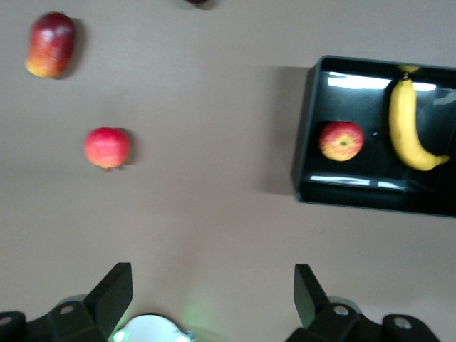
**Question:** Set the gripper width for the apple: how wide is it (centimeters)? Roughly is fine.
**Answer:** 8 cm

